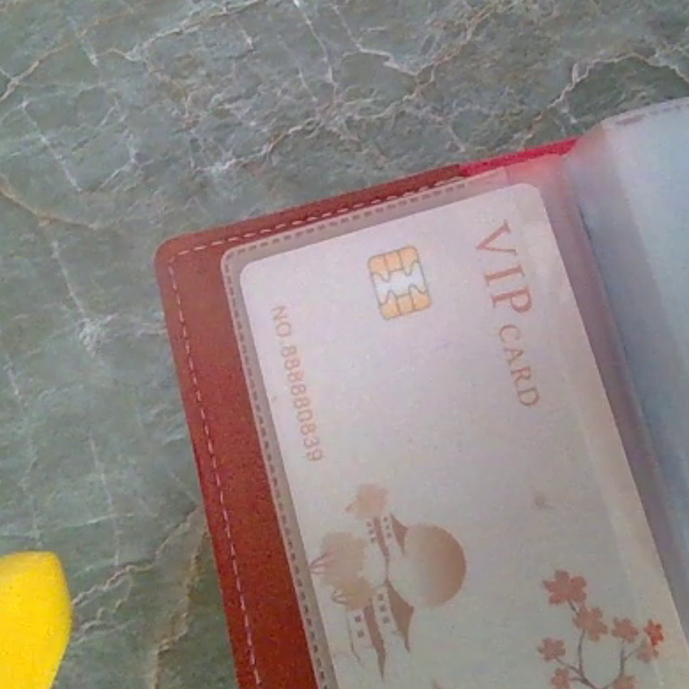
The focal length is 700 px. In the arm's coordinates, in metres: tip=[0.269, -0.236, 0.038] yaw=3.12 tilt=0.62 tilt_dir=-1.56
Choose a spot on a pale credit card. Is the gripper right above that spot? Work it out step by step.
Pale credit card: pixel (472, 548)
Spot straight below the gripper: (408, 548)
Offset right in the picture ≈ 0.011 m
Offset up in the picture ≈ -0.001 m
Picture right, in the arm's axes = (cos(yaw), sin(yaw)) = (cos(3.12), sin(3.12)) = (-1.000, 0.022)
Picture up, in the arm's axes = (-sin(yaw), cos(yaw)) = (-0.022, -1.000)
Move = offset right * picture right + offset up * picture up = 0.011 * (-1.000, 0.022) + (-0.001) * (-0.022, -1.000) = (-0.011, 0.001) m
New position = tip + move = (0.269, -0.236) + (-0.011, 0.001) = (0.258, -0.235) m
Distance to move = sqrt((-0.011)^2 + 0.001^2) = 0.011 m
Lined up (within 0.02 m)? 0.011 < 0.02, so yes
